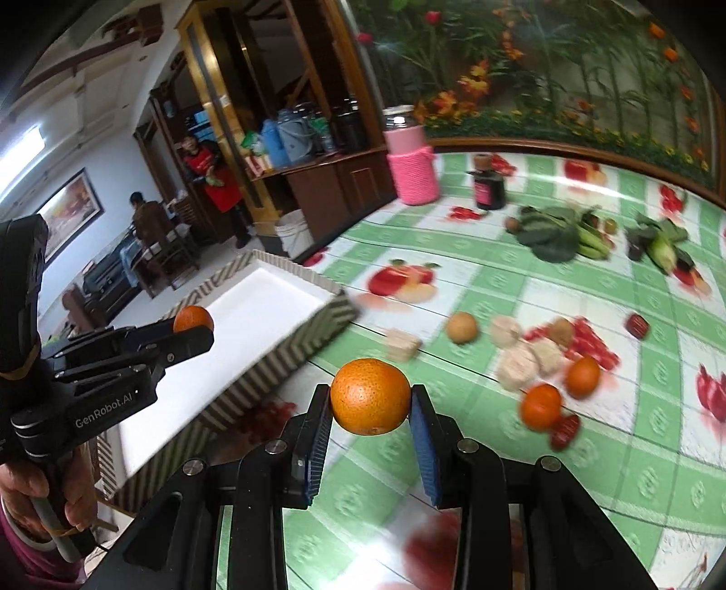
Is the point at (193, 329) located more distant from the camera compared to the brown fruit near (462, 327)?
No
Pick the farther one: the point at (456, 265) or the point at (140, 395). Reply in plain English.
Of the point at (456, 265) and the point at (140, 395), the one with the larger depth is the point at (456, 265).
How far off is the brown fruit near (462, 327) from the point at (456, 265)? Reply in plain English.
The Euclidean distance from the point at (456, 265) to the brown fruit near (462, 327) measures 12.2 cm.
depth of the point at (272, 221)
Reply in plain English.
The depth of the point at (272, 221) is 208.6 cm.
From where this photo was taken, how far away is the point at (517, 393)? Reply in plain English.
Along the camera's viewing axis, the point at (517, 393) is 18.5 cm out.
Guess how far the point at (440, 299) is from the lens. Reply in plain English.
From where the picture was taken, the point at (440, 299) is about 28.2 cm away.
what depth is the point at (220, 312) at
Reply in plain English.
By my estimate, the point at (220, 312) is 35.6 cm from the camera.
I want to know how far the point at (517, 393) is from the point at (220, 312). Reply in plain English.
A string stretched from the point at (517, 393) to the point at (220, 312) would measure 36.8 cm.
